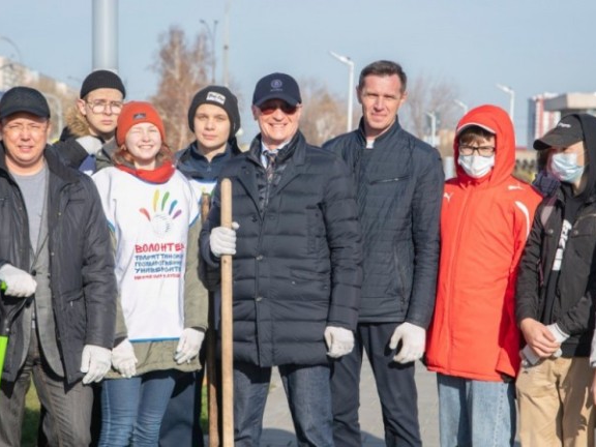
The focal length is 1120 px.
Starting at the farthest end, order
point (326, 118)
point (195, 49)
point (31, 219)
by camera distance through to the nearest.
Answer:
point (326, 118)
point (195, 49)
point (31, 219)

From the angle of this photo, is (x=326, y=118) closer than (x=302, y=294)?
No

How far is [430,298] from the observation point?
5429 millimetres

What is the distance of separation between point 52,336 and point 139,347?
47 cm

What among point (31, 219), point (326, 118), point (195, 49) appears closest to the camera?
point (31, 219)

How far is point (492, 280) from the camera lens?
17.5ft

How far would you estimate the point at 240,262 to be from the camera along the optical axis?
537 cm

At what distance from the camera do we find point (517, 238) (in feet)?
17.4

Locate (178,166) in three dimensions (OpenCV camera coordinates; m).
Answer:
(-0.64, -0.31, 5.98)

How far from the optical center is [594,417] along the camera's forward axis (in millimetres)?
5159

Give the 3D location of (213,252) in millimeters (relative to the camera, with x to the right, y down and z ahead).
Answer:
(-397, 139, 5258)

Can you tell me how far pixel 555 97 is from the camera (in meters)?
72.5

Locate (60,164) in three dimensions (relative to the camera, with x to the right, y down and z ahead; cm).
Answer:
(-111, -28, 522)

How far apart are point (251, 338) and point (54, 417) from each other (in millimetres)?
984

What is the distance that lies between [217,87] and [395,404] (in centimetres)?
206

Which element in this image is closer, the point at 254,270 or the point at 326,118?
the point at 254,270

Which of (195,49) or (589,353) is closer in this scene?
(589,353)

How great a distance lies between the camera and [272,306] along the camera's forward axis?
209 inches

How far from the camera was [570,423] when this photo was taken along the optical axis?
522 centimetres

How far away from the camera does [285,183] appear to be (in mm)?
5356

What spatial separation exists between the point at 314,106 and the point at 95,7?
6107 cm

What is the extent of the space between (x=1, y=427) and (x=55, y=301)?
63 centimetres

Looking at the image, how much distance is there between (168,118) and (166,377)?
37909 mm
